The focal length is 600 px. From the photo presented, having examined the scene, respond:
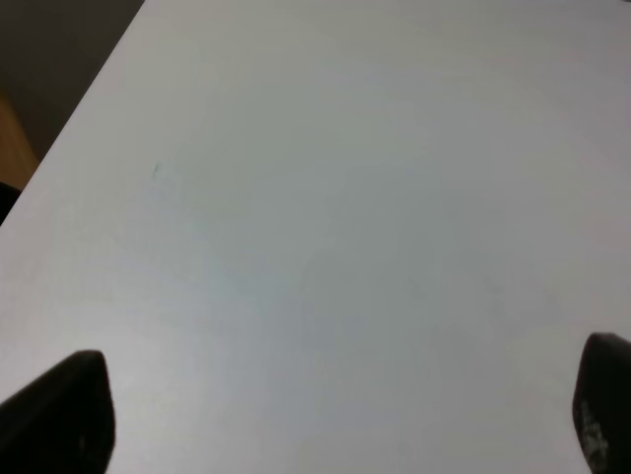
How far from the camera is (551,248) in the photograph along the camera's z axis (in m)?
0.38

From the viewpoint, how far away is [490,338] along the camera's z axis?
342mm

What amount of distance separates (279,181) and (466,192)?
12.7 cm

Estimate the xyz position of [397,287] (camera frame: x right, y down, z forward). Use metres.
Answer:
(0.046, 0.028, 0.352)

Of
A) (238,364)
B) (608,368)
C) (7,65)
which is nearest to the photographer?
(608,368)

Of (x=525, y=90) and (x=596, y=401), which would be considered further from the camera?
(x=525, y=90)

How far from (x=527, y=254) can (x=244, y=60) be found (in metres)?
0.24

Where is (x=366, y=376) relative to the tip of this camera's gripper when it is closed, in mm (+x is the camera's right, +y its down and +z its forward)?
(21, 42, 193)

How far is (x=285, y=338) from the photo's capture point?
1.057 feet

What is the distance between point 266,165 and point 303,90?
81mm

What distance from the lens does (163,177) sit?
369mm

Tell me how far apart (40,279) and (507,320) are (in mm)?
259

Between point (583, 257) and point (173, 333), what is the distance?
0.839 ft

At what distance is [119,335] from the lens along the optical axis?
0.31 meters

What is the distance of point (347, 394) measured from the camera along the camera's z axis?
1.015 ft

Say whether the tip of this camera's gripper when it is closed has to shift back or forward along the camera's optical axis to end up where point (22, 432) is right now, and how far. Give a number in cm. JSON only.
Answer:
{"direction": "back", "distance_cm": 3.2}

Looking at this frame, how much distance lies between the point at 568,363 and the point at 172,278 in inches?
8.86

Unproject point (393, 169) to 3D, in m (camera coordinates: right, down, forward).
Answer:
(0.050, -0.048, 0.407)

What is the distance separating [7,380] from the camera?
284 mm

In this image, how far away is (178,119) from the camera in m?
0.40

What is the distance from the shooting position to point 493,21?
0.53 m

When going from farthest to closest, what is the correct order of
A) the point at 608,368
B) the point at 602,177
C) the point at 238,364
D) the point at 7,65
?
the point at 7,65
the point at 602,177
the point at 238,364
the point at 608,368

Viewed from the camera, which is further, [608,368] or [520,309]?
[520,309]

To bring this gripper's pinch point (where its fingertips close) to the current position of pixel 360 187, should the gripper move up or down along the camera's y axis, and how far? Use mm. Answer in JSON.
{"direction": "up", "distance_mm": 65}

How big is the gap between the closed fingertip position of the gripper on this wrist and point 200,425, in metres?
0.18

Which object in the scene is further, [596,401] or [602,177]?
[602,177]

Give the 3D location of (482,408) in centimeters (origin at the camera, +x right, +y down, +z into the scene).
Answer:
(8.5, 8.8, 31.7)
